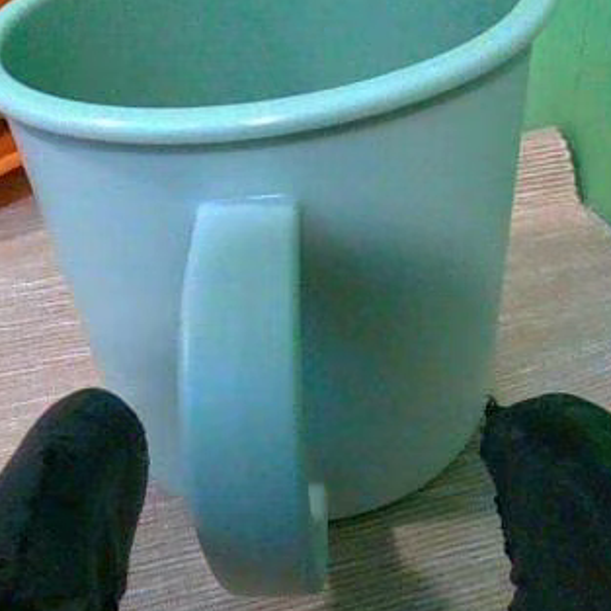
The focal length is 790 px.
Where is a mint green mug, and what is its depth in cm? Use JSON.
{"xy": [264, 116], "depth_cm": 8.7}
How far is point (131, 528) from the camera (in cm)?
9.8
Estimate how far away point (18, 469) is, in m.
0.083
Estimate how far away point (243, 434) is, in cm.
8.1
